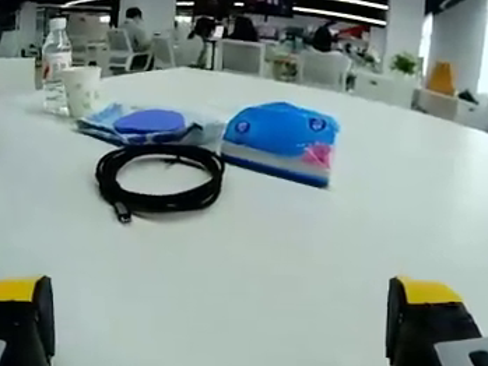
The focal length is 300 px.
the paper cup at (81, 89) camera distance: 42.2 cm
farther-by the white tabletop at (326, 271) vs the spot at (109, 350): 8.1 cm
the flat blue packet at (145, 124) distance from lens: 39.5 cm
